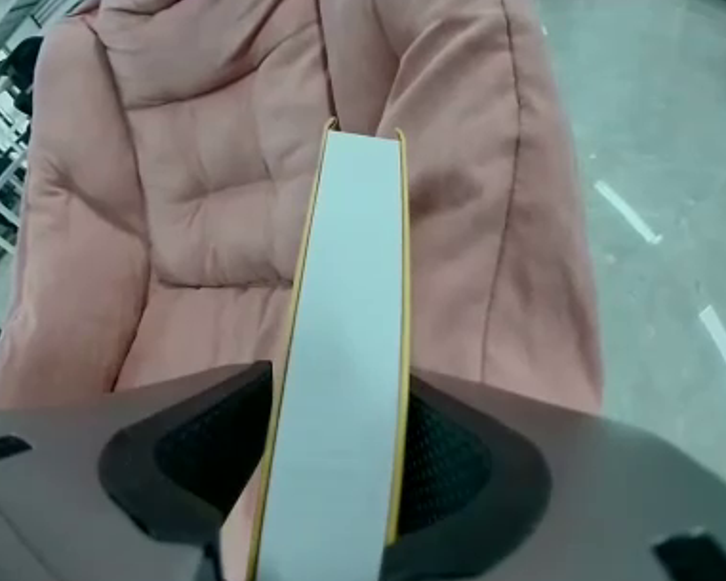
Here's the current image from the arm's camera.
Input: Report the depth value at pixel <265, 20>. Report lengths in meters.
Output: approximately 0.210 m
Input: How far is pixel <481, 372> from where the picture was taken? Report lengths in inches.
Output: approximately 4.4 in
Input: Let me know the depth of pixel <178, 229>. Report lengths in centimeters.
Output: approximately 36.0 cm
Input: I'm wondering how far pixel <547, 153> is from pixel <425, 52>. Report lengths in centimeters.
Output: approximately 8.0 cm
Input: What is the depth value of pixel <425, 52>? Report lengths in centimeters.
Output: approximately 11.4 cm
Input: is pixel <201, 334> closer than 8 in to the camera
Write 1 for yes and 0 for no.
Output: 0
